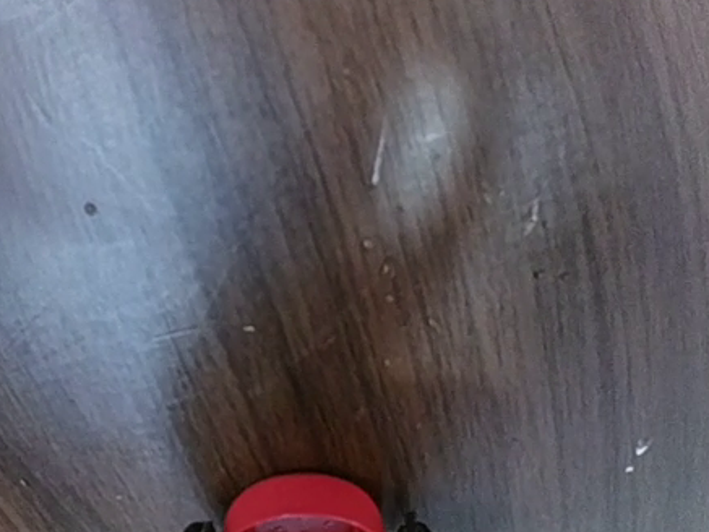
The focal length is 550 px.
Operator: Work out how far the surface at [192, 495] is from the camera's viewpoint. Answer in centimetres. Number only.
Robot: 9.4
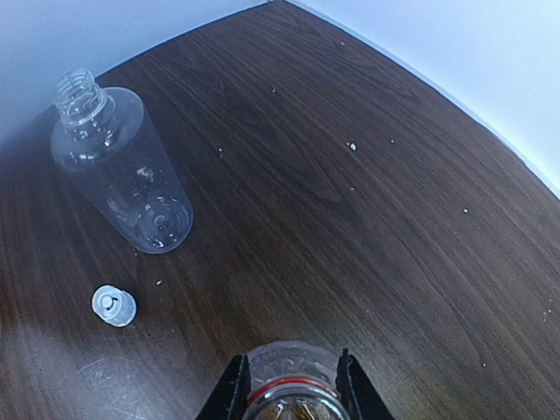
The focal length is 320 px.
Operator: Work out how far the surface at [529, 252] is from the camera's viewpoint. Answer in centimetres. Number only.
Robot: 26.3
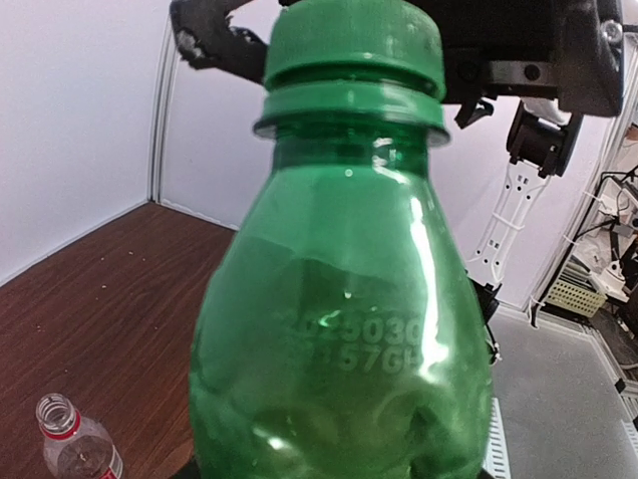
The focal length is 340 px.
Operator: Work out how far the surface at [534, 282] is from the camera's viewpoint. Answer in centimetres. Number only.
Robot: 68.8
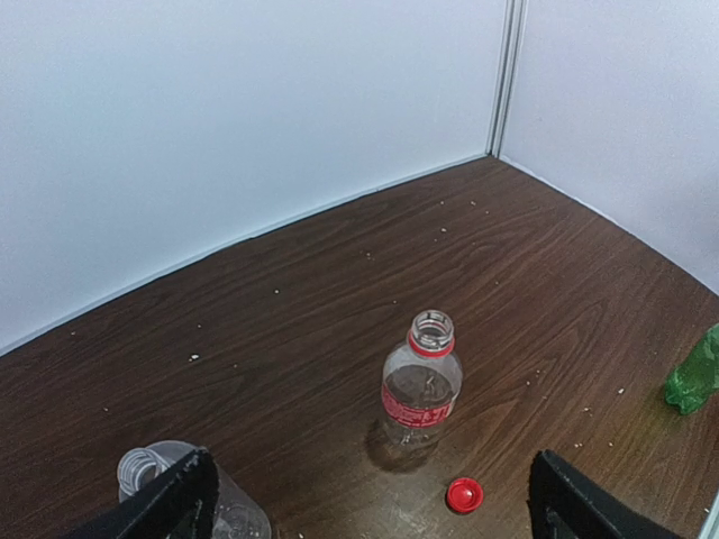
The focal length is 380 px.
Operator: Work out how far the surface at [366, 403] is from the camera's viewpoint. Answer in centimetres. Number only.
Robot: 36.9
